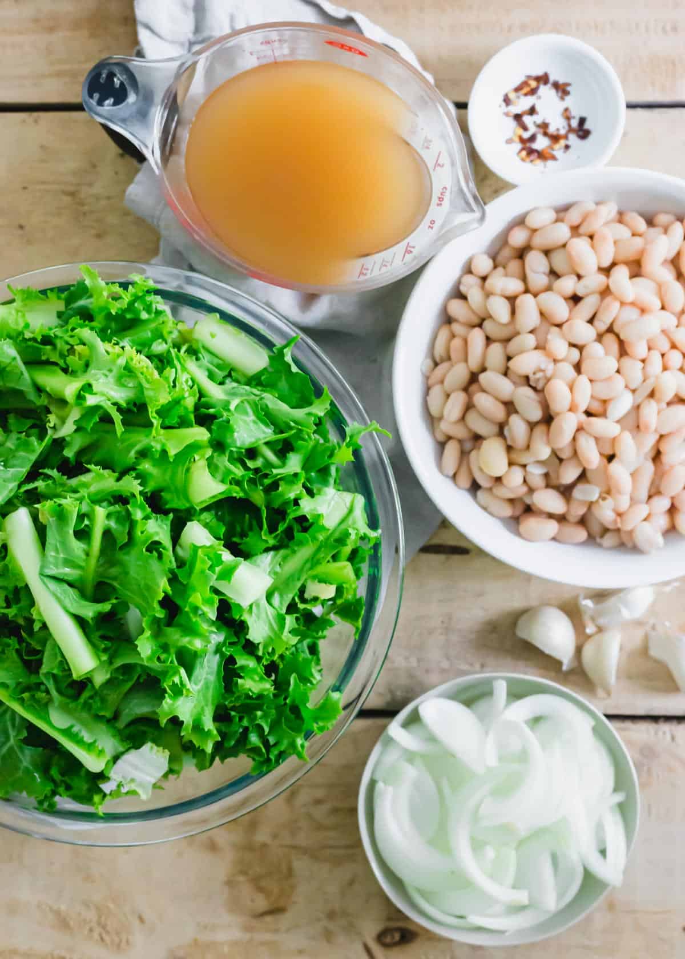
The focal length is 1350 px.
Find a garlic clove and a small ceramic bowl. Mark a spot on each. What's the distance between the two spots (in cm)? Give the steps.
Garlic clove: at (601, 659), depth ≈ 65.0 cm
Small ceramic bowl: at (588, 885), depth ≈ 64.0 cm
Gap in the image plane ≈ 10.6 cm
Depth gap = 65.0 − 64.0 = 1.0 cm
Straight-line distance = √(gap in the image plane² + depth gap²) = √(10.6² + 1.0²) = 10.6 cm
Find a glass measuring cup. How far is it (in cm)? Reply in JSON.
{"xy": [201, 72], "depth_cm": 57.7}
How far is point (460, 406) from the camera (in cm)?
62.1
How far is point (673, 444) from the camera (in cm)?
61.0
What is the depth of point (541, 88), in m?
0.649
